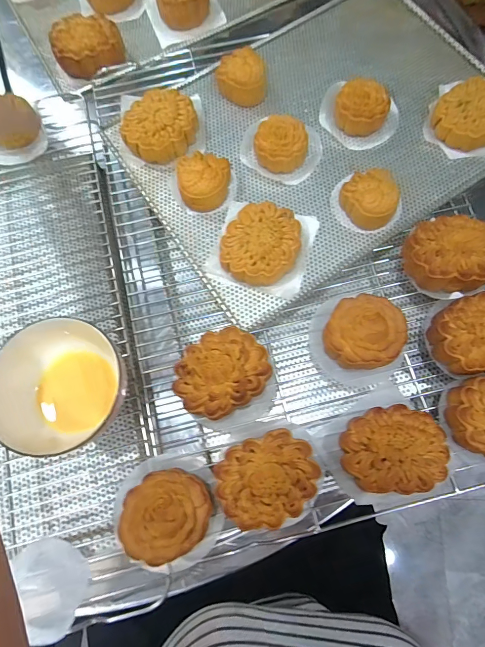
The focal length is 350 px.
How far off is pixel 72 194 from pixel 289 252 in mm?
292

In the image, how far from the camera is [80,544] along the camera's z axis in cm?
30.8

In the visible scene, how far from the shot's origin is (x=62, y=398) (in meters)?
0.334

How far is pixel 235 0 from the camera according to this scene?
1.859ft

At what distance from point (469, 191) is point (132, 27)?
1.768ft

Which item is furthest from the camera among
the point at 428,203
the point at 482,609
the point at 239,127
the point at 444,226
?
the point at 482,609

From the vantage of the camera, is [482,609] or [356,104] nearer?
[356,104]

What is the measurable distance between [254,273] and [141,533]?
0.251 m

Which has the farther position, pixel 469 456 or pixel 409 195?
pixel 409 195

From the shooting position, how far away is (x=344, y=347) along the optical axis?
0.318 m

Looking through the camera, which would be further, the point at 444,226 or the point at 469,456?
the point at 444,226

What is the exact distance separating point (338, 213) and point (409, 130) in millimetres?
143

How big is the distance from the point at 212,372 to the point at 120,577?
206 mm

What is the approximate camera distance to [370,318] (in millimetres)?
321

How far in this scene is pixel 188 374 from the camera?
0.317 m

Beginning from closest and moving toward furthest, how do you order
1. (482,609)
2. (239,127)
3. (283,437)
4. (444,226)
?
1. (283,437)
2. (444,226)
3. (239,127)
4. (482,609)

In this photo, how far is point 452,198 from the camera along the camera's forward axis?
1.331 feet

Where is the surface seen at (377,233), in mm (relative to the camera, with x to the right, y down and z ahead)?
(148, -97, 388)

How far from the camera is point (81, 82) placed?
1.699 feet

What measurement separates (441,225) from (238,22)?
433 mm

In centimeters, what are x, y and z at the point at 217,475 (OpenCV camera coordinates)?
(-2.1, 12.9, 29.1)

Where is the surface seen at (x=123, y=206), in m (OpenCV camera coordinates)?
(-0.148, -0.144, 0.462)

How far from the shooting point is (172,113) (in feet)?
1.386
